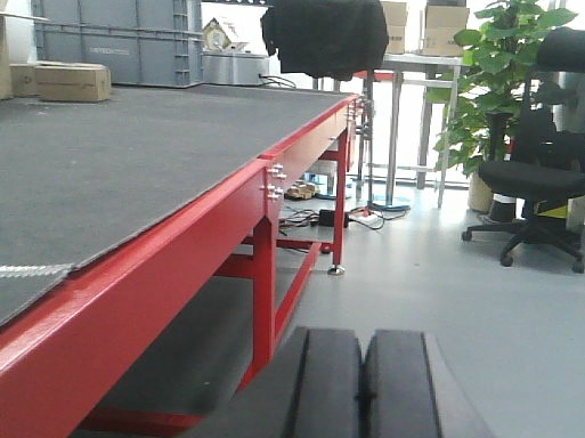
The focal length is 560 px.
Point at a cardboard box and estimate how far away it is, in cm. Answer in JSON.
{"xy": [62, 83], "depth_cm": 164.0}
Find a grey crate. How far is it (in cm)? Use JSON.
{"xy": [140, 56], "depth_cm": 237.4}
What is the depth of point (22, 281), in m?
0.43
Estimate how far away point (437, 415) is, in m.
0.09
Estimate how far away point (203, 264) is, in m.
0.71
